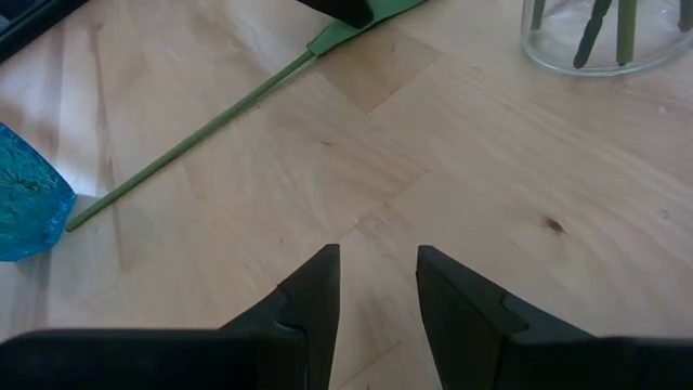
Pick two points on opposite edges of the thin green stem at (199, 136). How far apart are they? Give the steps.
Actual size: about 17.9 cm
Opposite edges: (68, 230), (313, 55)
Size in pixels = sqrt((313 - 68)^2 + (230 - 55)^2) = 301 px
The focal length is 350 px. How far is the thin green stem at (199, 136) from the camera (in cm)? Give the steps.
Distance from the camera = focal length * actual size / size in pixels = 350 * 17.9 / 301 = 20.8 cm
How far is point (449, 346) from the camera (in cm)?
8.0
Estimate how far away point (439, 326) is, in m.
0.09
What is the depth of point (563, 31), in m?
0.15
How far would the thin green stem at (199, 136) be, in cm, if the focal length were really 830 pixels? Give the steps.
Distance from the camera = focal length * actual size / size in pixels = 830 * 17.9 / 301 = 49.4 cm
